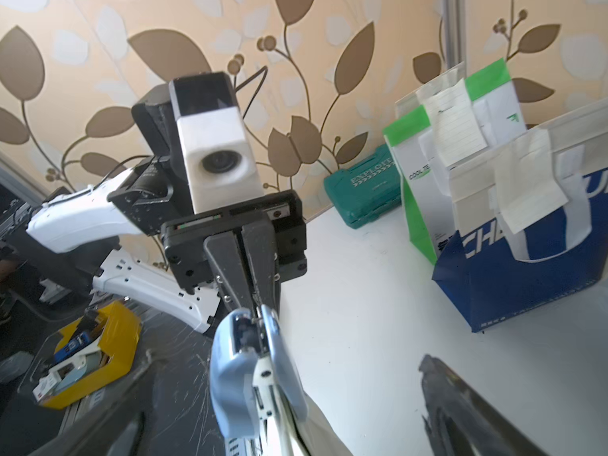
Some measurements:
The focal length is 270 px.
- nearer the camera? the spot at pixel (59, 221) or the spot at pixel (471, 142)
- the spot at pixel (59, 221)
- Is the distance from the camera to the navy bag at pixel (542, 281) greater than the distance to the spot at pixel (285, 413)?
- yes
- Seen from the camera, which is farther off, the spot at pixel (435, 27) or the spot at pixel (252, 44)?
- the spot at pixel (435, 27)
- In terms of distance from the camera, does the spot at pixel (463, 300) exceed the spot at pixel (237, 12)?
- no
